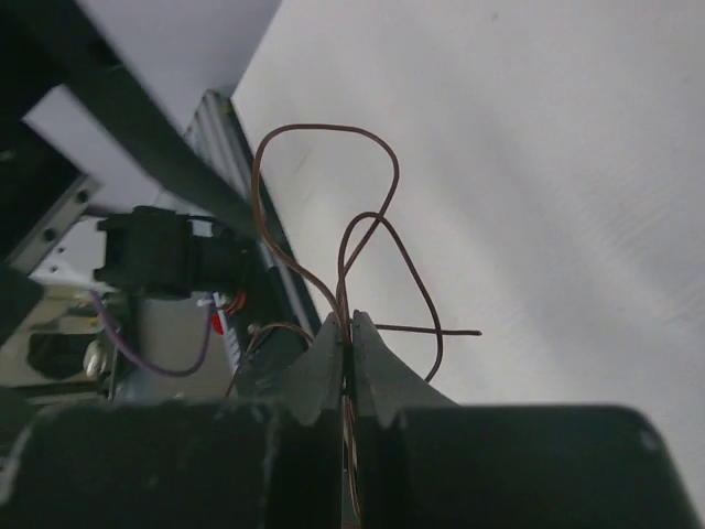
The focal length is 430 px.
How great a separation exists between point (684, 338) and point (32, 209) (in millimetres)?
296

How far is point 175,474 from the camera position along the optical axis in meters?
0.030

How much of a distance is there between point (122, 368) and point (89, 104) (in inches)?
28.63

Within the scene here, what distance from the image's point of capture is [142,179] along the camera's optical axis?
729mm

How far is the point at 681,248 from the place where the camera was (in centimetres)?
20.8

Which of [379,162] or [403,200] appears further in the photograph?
[379,162]

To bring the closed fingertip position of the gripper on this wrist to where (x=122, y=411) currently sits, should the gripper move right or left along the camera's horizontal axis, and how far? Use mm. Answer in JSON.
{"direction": "left", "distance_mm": 17}

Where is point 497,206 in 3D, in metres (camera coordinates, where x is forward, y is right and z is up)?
(0.283, 0.095, 0.042)

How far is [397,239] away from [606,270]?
153 millimetres

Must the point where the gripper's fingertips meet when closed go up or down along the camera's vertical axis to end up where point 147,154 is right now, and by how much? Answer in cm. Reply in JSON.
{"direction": "up", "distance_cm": 5.9}

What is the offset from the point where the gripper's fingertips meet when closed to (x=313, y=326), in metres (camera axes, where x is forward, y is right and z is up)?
(0.260, -0.037, -0.036)

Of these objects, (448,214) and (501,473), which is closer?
(501,473)

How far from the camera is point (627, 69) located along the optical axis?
0.233 meters

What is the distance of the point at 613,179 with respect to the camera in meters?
0.233

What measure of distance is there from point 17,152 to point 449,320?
253 millimetres

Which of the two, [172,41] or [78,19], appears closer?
[78,19]

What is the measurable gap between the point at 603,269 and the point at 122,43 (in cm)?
62.0

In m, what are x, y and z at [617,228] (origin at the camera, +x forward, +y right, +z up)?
(0.229, 0.142, 0.022)

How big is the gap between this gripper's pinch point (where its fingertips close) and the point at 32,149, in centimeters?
14.3

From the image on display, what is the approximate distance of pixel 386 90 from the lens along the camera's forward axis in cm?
37.0

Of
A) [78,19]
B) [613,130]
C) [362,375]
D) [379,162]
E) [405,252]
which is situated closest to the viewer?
[362,375]

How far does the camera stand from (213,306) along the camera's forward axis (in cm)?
55.7

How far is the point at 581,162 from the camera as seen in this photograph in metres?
0.246

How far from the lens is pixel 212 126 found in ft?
2.037

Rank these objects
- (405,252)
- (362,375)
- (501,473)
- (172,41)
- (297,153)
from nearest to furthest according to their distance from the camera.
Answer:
(501,473)
(362,375)
(405,252)
(297,153)
(172,41)

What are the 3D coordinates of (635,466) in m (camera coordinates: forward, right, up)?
(0.030, 0.020, -0.014)

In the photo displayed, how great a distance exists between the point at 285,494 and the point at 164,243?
413 mm
